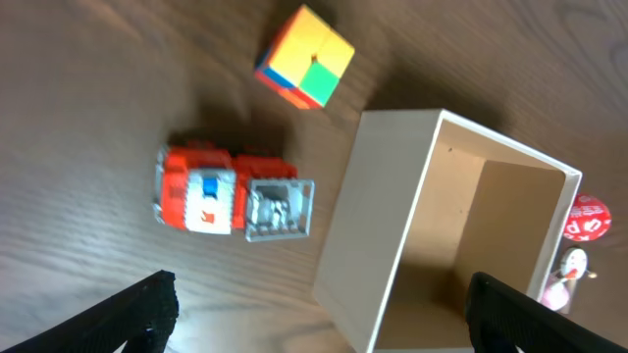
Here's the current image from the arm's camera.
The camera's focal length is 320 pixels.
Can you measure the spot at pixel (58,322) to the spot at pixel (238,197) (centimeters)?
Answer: 17.2
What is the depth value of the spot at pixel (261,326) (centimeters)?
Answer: 30.0
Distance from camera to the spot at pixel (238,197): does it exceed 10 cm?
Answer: yes
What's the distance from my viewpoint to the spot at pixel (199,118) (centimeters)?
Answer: 24.7
